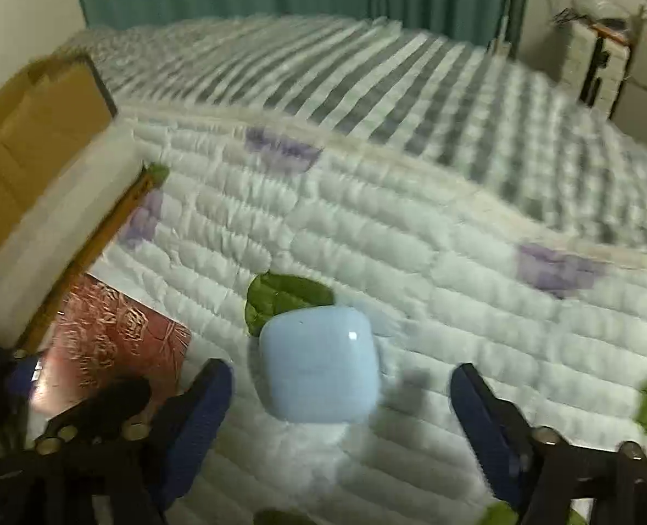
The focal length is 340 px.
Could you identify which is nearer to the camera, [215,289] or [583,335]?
[583,335]

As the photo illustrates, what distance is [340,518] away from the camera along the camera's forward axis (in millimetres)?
104

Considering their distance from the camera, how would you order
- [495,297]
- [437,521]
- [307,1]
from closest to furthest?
[437,521] → [495,297] → [307,1]

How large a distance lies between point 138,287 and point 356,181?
0.13m

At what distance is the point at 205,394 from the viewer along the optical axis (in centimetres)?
9.0

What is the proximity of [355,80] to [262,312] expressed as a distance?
14.7cm

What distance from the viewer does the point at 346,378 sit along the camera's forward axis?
4.90 inches

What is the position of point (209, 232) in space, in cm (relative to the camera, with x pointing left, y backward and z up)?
(5.7, -16.3, 1.5)

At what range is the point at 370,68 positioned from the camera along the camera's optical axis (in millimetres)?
201

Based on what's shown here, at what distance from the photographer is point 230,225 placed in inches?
6.25

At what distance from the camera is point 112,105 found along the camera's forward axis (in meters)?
0.15

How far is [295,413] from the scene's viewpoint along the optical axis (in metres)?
0.13

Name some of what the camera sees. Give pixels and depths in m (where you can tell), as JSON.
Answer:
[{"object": "pale blue rounded case", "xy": [318, 363], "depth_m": 0.126}, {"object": "open cardboard box", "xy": [13, 163]}]

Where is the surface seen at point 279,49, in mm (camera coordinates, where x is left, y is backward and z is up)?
(38, -238, 176)

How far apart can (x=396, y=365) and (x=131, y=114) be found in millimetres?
262

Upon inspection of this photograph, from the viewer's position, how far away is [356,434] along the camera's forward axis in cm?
12.9

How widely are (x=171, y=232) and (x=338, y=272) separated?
3.80 inches

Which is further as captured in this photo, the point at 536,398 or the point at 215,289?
the point at 215,289
